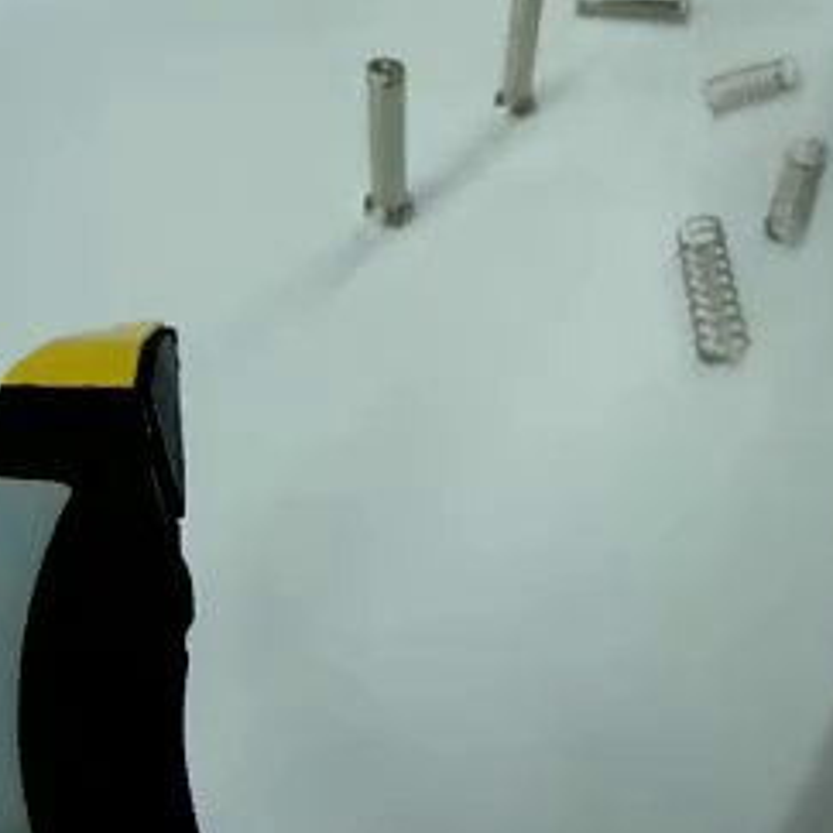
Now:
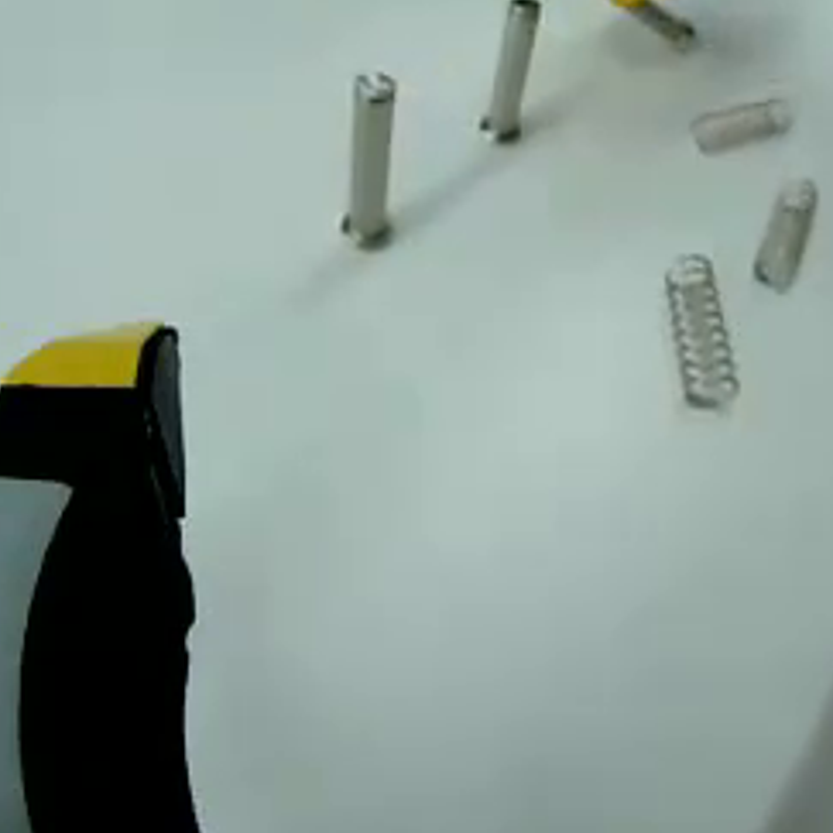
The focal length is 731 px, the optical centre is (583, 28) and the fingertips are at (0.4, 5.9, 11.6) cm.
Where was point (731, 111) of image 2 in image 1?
[742, 72]
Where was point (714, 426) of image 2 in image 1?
[726, 382]
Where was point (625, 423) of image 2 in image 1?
[637, 386]
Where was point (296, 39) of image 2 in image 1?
[310, 28]
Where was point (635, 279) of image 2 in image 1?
[646, 242]
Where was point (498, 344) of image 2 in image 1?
[514, 311]
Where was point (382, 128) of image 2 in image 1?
[395, 110]
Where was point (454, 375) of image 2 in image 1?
[472, 343]
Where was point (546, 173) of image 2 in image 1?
[559, 143]
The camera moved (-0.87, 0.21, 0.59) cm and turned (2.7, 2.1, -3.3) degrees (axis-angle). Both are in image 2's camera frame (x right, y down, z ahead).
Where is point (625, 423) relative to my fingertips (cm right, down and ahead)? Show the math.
In image 1: (637, 386)
Lens distortion: large, but it has little effect on this depth
Without the rotation = (637, 386) rotated by (-2.7, -2.1, 3.3) degrees = (589, 431)
Parallax in x = 589 - 625 = -36 px
Pixels from centre = 589 - 583 = 6 px
Depth = (focal length * move right - pixels from centre * move ahead) / parallax = (731 * (-0.87) - 6 * 0.59) / (-36) = (-635.97 - 3.54) / (-36) = -639.51 / (-36) = 17.8 cm
Right of the camera ≈ 1.2 cm
Down from the camera ≈ 10.8 cm
Offset = (right, down, depth) - fingertips = (1.2, 10.8, 17.8) - (0.4, 5.9, 11.6) = (0.8, 4.9, 6.2) cm
Would the fingertips close on that exact spot? no
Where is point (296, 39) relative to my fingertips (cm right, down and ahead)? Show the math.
In image 1: (310, 28)
Lens distortion: too large to triangulate
Depth ≈ 30.7 cm
Right of the camera ≈ -12.8 cm
Down from the camera ≈ 0.5 cm
Offset = (right, down, depth) - fingertips = (-12.8, 0.5, 30.7) - (0.4, 5.9, 11.6) = (-13.2, -5.4, 19.1) cm
Would the fingertips close on that exact spot? no
